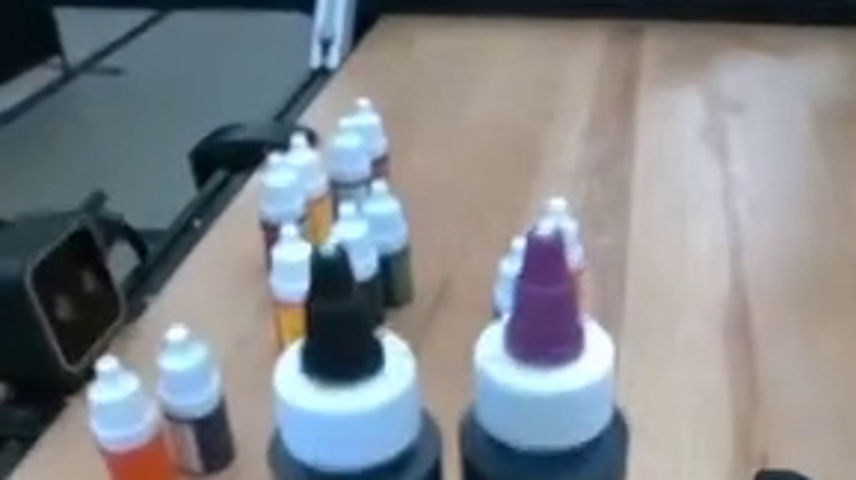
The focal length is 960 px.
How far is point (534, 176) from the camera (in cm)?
46.3
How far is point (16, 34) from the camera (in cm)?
286.8
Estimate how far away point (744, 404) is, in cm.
31.7
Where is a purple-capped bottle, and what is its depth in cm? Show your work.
Location: (543, 425)
Endpoints: (463, 462), (626, 462)
Size in the image = 626 − 463 = 163 px
Real size ≈ 3.2 cm
Distance = focal length × real size ÷ size in the image = 960 × 3.2 ÷ 163 = 18.8 cm
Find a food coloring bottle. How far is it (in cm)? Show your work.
Location: (356, 437)
Endpoints: (275, 440), (437, 431)
Size in the image = √((437 − 275)² + (440 − 431)²) = 162 px
Real size ≈ 3.2 cm
Distance = focal length × real size ÷ size in the image = 960 × 3.2 ÷ 162 = 19.0 cm
